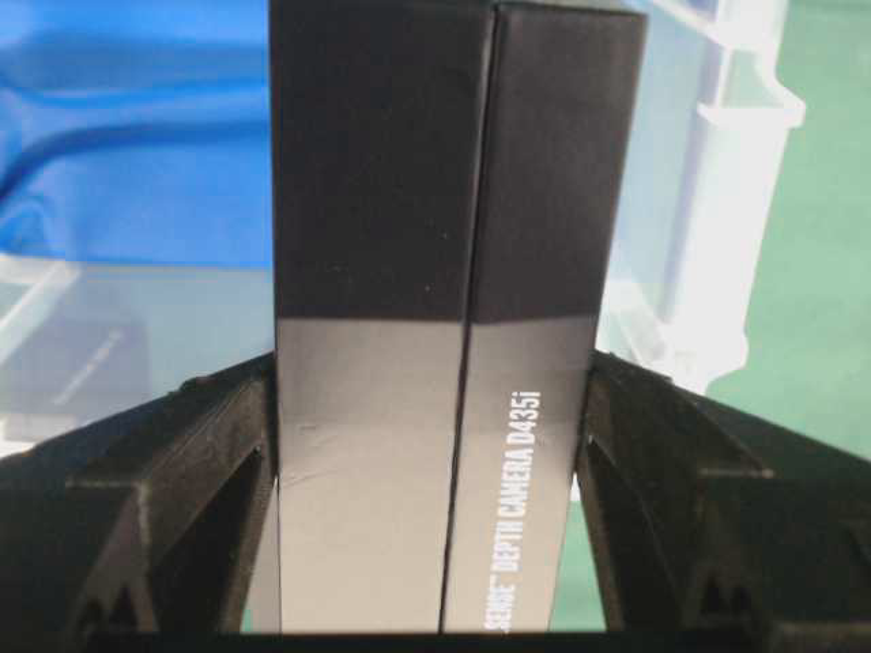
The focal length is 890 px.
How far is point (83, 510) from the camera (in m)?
0.09
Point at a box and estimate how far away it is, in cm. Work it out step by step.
Pixel: (449, 245)
Edges: (275, 316), (598, 316)
Size in the image = 598 - 275 = 323 px
Real size ≈ 4.7 cm
Distance from the camera = focal length · real size / size in the image = 890 · 4.7 / 323 = 13.0 cm
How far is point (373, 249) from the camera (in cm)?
12.4
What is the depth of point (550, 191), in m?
0.12
